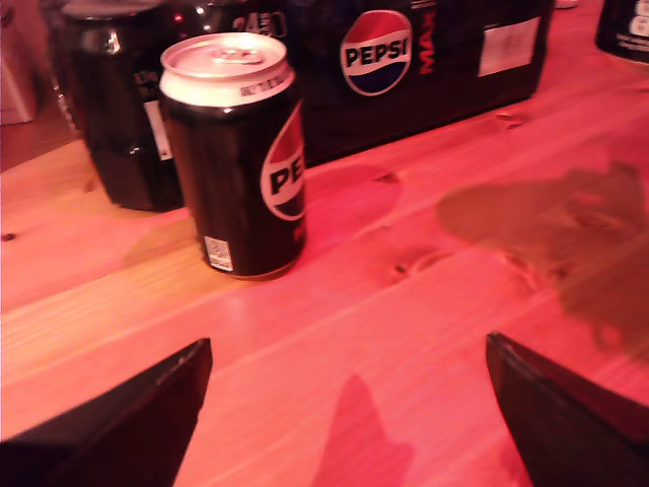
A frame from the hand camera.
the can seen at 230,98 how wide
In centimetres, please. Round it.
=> 6 cm
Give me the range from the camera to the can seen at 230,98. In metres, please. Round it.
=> 0.19 m
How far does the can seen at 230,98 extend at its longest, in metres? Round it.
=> 0.12 m
